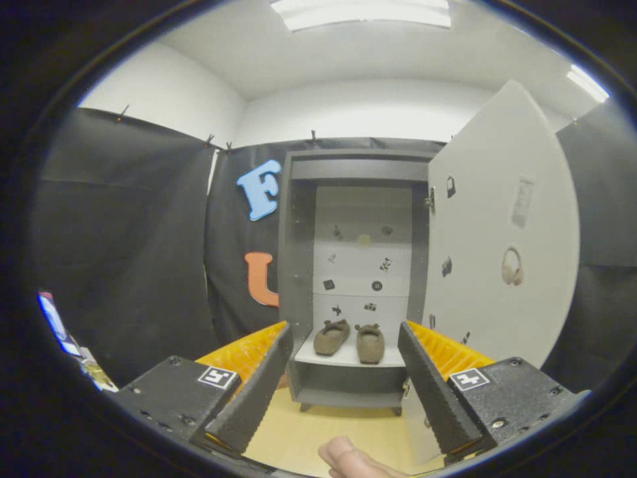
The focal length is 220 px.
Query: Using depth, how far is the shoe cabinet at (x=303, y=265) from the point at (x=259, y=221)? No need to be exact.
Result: about 22 inches
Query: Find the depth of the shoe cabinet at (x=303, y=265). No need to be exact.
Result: about 26 inches
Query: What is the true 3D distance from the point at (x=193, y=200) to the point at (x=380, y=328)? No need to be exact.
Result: about 46 inches
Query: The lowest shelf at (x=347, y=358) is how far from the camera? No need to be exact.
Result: about 21 inches
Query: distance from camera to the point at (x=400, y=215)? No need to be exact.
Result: about 29 inches
